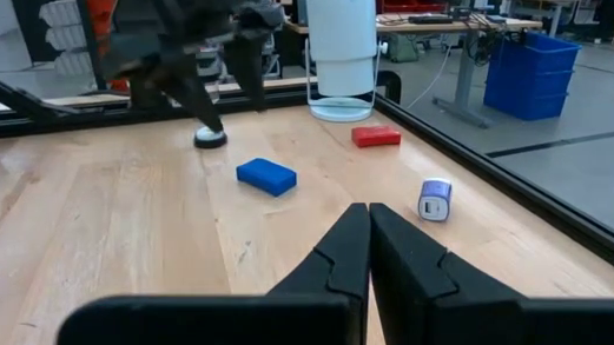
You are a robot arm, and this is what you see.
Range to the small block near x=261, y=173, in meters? The depth of the small block near x=261, y=173 is 0.420 m.
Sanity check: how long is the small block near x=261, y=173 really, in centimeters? The longest measurement of the small block near x=261, y=173 is around 6.4 cm.
